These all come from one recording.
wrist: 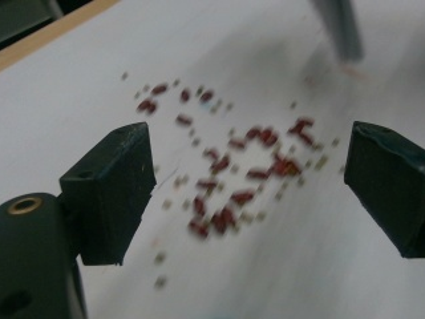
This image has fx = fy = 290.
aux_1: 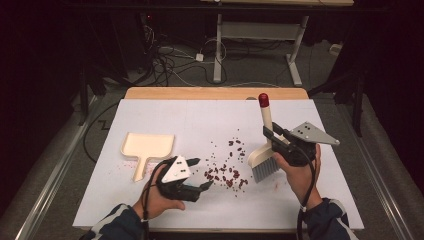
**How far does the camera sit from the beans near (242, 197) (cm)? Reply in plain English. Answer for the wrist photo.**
Its depth is about 20.7 cm.

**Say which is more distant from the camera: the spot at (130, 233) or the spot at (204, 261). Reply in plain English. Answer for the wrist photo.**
The spot at (204, 261) sits farther back.

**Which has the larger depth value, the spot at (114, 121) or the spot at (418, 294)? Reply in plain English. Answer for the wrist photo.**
The spot at (114, 121) is farther.

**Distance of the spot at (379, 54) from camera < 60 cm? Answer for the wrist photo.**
yes

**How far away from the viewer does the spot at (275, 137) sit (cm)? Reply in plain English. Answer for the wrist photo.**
It's 24.1 cm away.

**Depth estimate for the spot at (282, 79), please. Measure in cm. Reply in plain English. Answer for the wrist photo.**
It's about 29.2 cm away.

